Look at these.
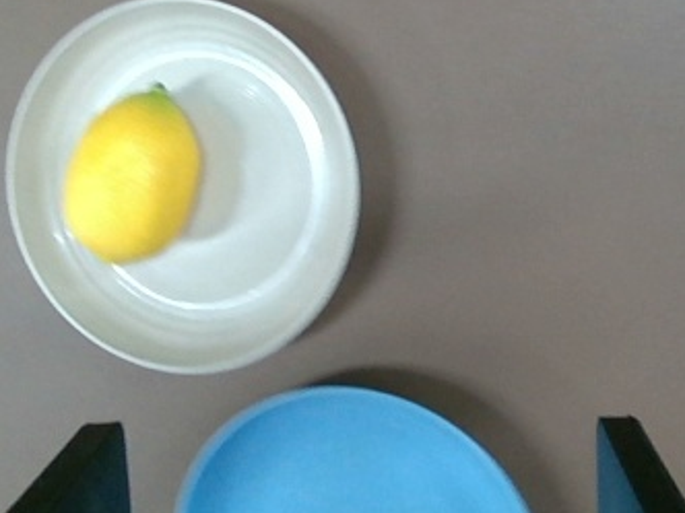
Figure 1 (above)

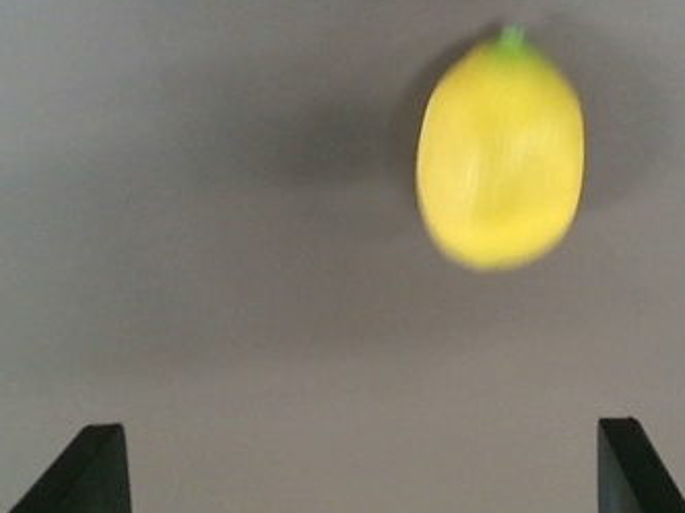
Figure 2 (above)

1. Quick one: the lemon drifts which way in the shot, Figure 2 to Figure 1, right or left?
left
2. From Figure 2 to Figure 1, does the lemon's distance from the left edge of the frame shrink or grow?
shrink
